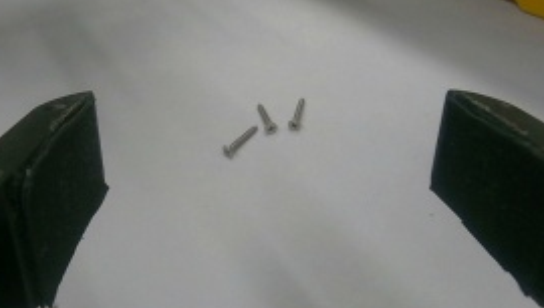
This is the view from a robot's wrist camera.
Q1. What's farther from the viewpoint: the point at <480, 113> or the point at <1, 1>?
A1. point at <1, 1>

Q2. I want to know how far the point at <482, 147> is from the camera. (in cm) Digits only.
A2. 9.0

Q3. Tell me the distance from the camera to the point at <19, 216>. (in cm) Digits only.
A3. 6.5

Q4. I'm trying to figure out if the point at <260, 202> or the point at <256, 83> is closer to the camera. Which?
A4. point at <260, 202>

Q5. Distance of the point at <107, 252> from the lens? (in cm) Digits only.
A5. 20.2

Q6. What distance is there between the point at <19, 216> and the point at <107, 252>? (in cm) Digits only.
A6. 14.7

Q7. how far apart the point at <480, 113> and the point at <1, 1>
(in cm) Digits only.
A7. 45.4

